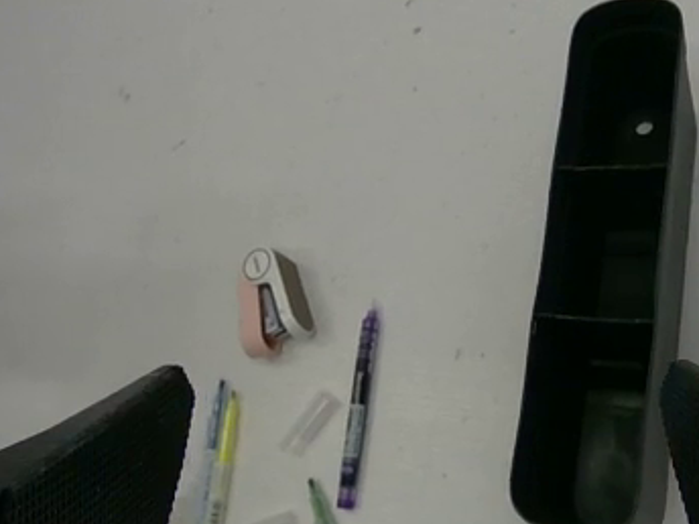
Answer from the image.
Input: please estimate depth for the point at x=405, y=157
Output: 516 mm
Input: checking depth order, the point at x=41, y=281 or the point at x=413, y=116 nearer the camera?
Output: the point at x=413, y=116
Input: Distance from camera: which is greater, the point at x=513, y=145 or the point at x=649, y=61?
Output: the point at x=513, y=145
